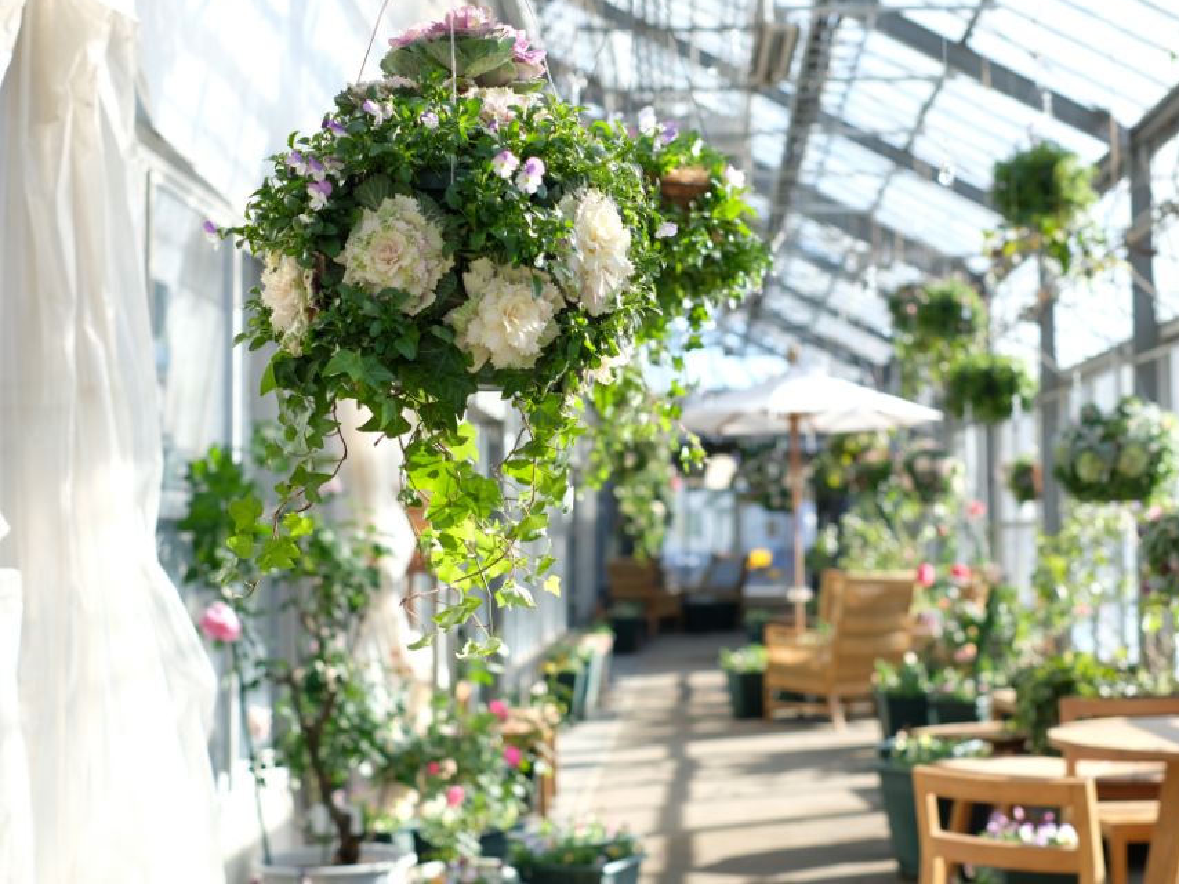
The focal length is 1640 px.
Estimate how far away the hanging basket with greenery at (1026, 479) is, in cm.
1219.5
